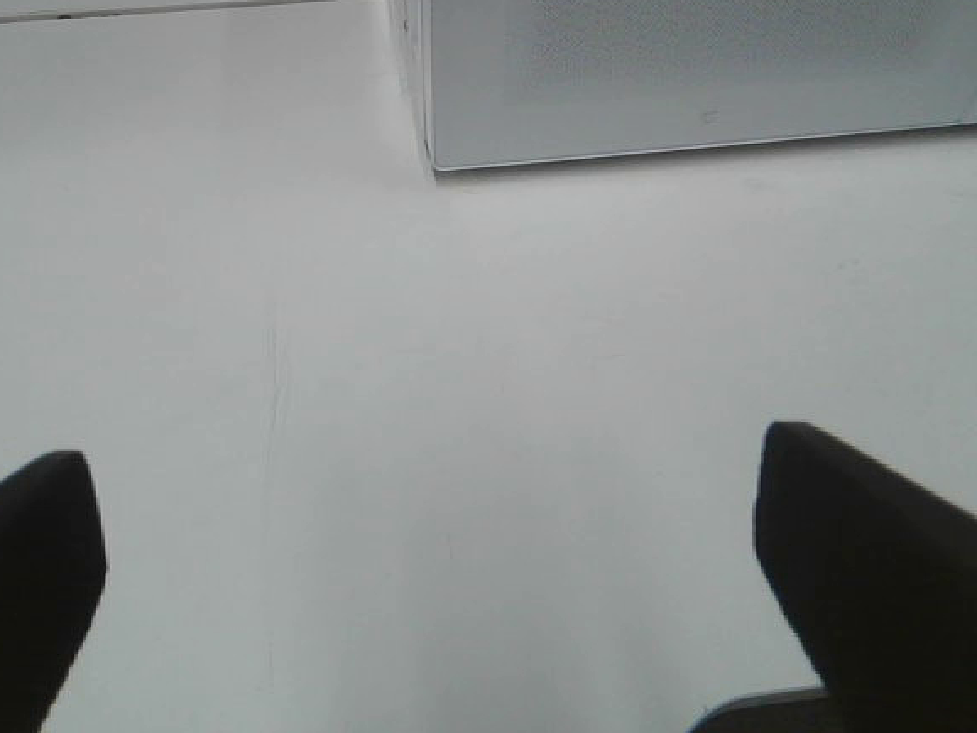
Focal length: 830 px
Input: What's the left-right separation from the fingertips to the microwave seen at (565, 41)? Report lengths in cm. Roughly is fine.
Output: 8 right
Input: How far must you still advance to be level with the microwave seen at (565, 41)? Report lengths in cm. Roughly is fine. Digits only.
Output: 38
